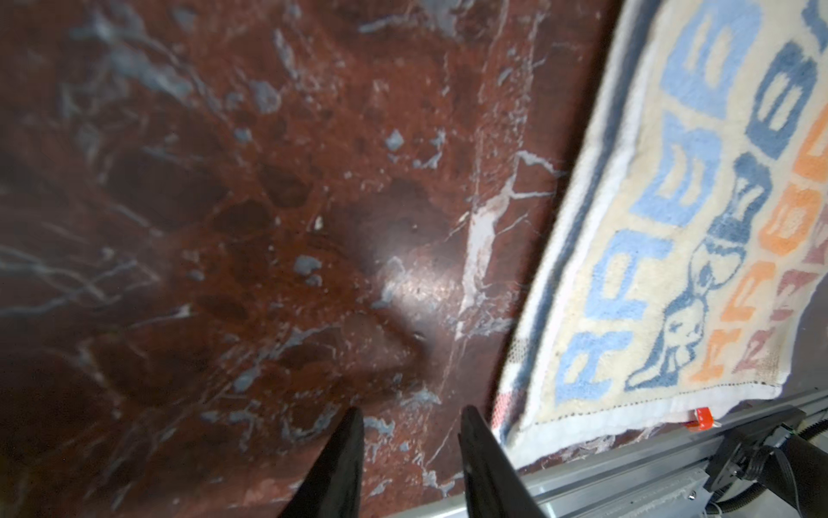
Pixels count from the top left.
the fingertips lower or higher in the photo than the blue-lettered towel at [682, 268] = lower
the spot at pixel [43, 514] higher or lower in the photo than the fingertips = lower
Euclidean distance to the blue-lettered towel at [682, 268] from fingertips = 13.9 centimetres
